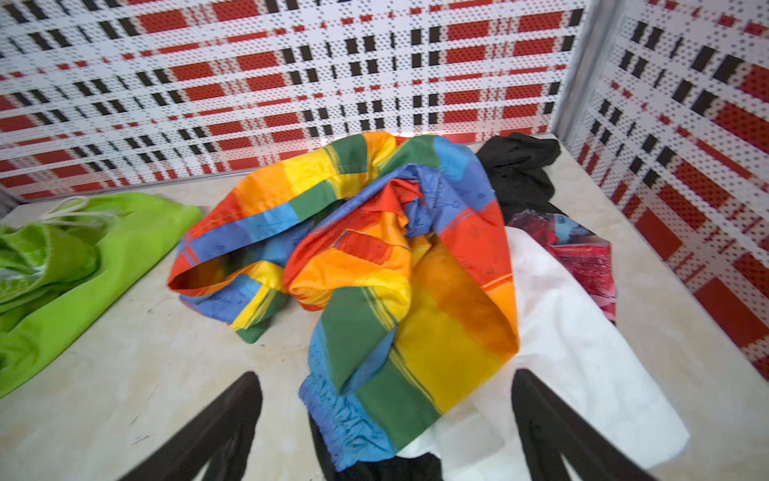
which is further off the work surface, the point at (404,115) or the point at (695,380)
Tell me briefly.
The one that's higher is the point at (404,115).
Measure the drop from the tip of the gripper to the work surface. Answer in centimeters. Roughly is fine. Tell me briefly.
The tool tip's height over the work surface is 20 centimetres.
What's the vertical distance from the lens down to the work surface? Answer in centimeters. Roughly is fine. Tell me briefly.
The camera is 30 centimetres above the work surface.
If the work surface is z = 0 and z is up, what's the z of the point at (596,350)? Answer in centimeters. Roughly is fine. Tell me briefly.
Relative to the work surface, the height of the point at (596,350) is 8 centimetres.
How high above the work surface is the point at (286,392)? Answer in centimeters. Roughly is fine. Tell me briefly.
Measured up from the work surface, the point at (286,392) is at 0 centimetres.
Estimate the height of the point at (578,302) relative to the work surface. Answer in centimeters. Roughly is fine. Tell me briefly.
Relative to the work surface, the height of the point at (578,302) is 9 centimetres.
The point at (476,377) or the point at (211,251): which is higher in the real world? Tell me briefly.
The one that's higher is the point at (211,251).
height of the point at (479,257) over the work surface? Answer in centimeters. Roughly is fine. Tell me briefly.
Measured up from the work surface, the point at (479,257) is at 13 centimetres.
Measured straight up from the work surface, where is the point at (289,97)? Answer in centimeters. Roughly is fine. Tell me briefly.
Measured up from the work surface, the point at (289,97) is at 10 centimetres.
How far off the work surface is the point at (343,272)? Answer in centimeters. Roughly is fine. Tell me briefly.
The point at (343,272) is 12 centimetres above the work surface.
